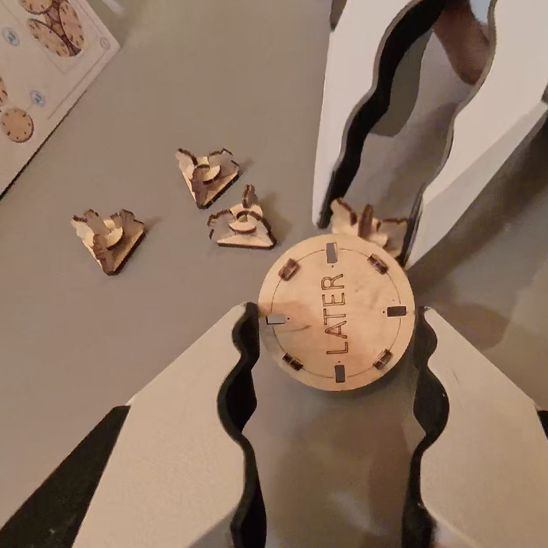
Could you tell me how far apart point 75,323 and point 48,483 really are?
Approximately 14.9cm
what depth is point 164,278 at
Approximately 22.5cm
Let me know the depth of point 75,323.
Approximately 21.7cm
Compute the depth of point 48,483 in camera coordinates.
Approximately 7.7cm
